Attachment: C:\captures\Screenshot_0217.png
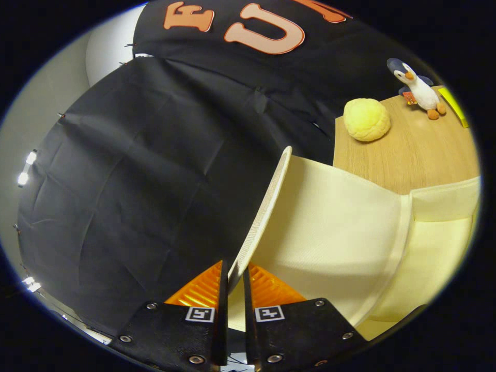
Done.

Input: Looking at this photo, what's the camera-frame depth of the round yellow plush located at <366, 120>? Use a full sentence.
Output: The camera's distance to the round yellow plush located at <366, 120> comes out to 351 millimeters.
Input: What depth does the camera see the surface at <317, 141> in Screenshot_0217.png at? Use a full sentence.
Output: The range from the camera to the surface at <317, 141> in Screenshot_0217.png is 870 millimeters.
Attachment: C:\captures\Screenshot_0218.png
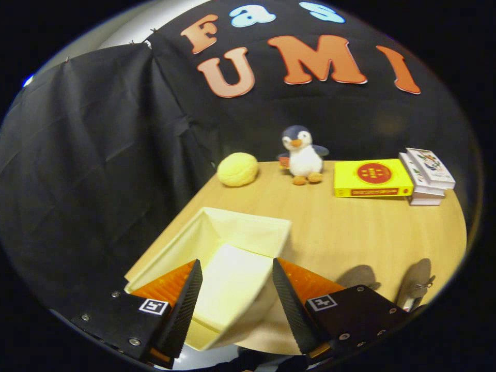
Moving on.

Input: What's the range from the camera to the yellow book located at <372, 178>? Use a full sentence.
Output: From the viewpoint of this photo, the yellow book located at <372, 178> is 418 millimeters away.
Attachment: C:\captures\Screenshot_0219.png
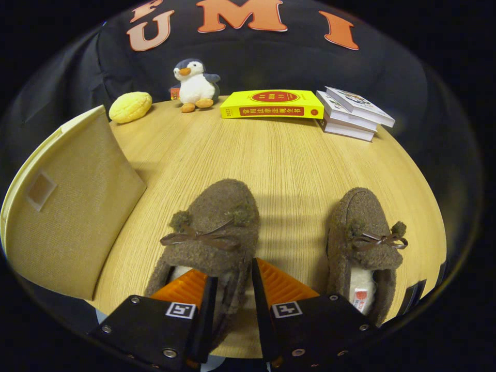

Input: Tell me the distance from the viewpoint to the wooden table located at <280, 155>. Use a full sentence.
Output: Relative to the camera, the wooden table located at <280, 155> sits at a depth of 304 millimeters.
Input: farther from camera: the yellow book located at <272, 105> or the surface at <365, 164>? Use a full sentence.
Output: Of the yellow book located at <272, 105> and the surface at <365, 164>, the more remote from the camera is the yellow book located at <272, 105>.
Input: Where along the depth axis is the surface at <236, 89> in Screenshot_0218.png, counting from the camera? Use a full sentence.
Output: Looking through the camera, the surface at <236, 89> in Screenshot_0218.png is about 710 millimeters away.
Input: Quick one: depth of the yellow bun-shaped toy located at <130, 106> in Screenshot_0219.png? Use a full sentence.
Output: The picture puts the yellow bun-shaped toy located at <130, 106> in Screenshot_0219.png at a depth of 403 millimeters.
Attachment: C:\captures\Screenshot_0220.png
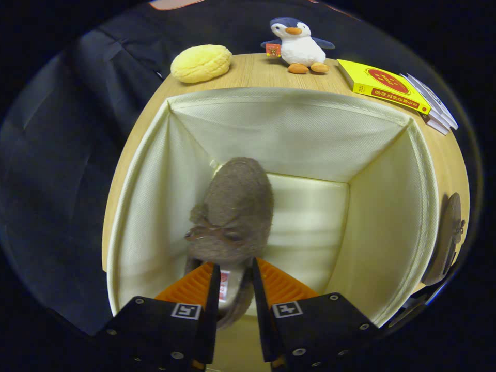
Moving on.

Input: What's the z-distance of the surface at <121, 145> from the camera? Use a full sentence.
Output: Relative to the camera, the surface at <121, 145> sits at a depth of 596 millimeters.
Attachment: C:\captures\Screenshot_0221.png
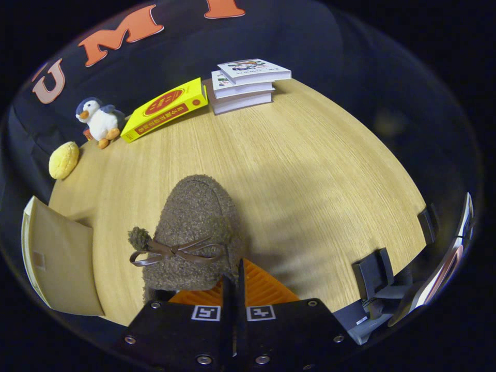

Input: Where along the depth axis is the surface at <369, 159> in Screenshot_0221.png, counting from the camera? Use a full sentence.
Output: The picture puts the surface at <369, 159> in Screenshot_0221.png at a depth of 251 millimeters.
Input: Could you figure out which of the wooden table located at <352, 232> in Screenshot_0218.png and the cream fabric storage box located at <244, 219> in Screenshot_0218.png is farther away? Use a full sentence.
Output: Of the wooden table located at <352, 232> in Screenshot_0218.png and the cream fabric storage box located at <244, 219> in Screenshot_0218.png, the camera is farther from the wooden table.
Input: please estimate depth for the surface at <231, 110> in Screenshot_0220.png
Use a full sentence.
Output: The distance between the lens and the surface at <231, 110> in Screenshot_0220.png is 133 millimeters.
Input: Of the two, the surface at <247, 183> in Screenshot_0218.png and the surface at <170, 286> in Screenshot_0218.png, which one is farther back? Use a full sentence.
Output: Of the surface at <247, 183> in Screenshot_0218.png and the surface at <170, 286> in Screenshot_0218.png, the more distant from the viewpoint is the surface at <247, 183> in Screenshot_0218.png.
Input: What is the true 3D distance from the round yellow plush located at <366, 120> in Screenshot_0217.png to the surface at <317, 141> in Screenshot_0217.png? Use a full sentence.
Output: The segment joining the round yellow plush located at <366, 120> in Screenshot_0217.png and the surface at <317, 141> in Screenshot_0217.png has a length of 528 millimeters.
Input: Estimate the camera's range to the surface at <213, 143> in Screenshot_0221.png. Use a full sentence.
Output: Seen from the camera, the surface at <213, 143> in Screenshot_0221.png lies at a depth of 322 millimeters.
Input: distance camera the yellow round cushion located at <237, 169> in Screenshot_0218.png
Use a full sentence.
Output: From where the picture was taken, the yellow round cushion located at <237, 169> in Screenshot_0218.png is about 617 millimeters away.
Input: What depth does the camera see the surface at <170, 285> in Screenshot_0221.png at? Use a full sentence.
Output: Seen from the camera, the surface at <170, 285> in Screenshot_0221.png lies at a depth of 89 millimeters.
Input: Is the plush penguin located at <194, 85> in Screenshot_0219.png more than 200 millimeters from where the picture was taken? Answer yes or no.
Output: Yes.
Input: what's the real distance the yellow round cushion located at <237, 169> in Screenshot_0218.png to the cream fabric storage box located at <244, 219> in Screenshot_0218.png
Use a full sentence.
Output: The straight-line distance between the yellow round cushion located at <237, 169> in Screenshot_0218.png and the cream fabric storage box located at <244, 219> in Screenshot_0218.png is 357 millimeters.
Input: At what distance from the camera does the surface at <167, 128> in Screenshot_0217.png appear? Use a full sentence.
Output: Seen from the camera, the surface at <167, 128> in Screenshot_0217.png lies at a depth of 688 millimeters.
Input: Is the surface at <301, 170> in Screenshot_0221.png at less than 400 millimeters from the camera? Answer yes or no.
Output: Yes.
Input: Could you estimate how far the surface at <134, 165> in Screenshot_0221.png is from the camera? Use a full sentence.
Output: The z-distance from the camera to the surface at <134, 165> in Screenshot_0221.png is 324 millimeters.
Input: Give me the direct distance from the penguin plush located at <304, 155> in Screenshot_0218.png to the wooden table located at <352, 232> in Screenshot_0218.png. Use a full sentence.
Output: A straight line from the penguin plush located at <304, 155> in Screenshot_0218.png to the wooden table located at <352, 232> in Screenshot_0218.png would be 328 millimeters long.
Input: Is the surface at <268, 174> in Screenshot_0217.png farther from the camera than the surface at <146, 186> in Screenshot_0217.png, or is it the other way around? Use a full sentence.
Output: In terms of distance to the camera, between the surface at <268, 174> in Screenshot_0217.png and the surface at <146, 186> in Screenshot_0217.png the larger belongs to the surface at <268, 174> in Screenshot_0217.png.
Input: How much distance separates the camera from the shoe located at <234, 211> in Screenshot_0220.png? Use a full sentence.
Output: The camera sees the shoe located at <234, 211> in Screenshot_0220.png at a depth of 145 millimeters.
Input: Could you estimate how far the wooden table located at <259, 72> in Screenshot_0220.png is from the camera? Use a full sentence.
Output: The wooden table located at <259, 72> in Screenshot_0220.png sits 342 millimeters from the camera.
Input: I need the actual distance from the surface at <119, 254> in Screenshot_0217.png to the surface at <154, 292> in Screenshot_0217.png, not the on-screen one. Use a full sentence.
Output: The distance from the surface at <119, 254> in Screenshot_0217.png to the surface at <154, 292> in Screenshot_0217.png is 265 millimeters.
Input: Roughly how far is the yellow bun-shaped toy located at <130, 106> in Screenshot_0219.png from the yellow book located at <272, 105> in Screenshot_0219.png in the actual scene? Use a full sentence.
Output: The yellow bun-shaped toy located at <130, 106> in Screenshot_0219.png and the yellow book located at <272, 105> in Screenshot_0219.png sit about 453 millimeters from each other.
